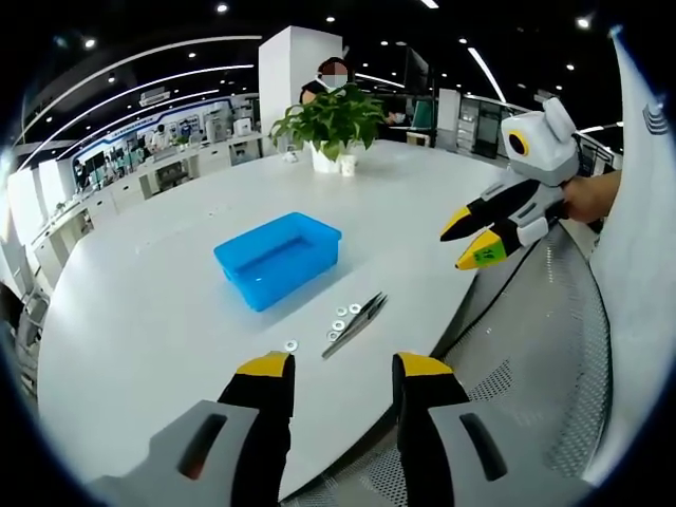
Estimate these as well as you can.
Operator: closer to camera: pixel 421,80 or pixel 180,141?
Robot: Pixel 421,80.
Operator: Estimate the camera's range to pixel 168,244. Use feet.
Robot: 1.3 ft.
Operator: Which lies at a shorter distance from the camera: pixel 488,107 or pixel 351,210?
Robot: Pixel 351,210.
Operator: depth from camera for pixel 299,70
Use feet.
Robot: 7.8 ft.
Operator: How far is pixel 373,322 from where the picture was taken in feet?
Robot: 0.9 ft.
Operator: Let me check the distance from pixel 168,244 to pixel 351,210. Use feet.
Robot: 1.5 ft.
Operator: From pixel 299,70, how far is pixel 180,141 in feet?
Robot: 11.0 ft.
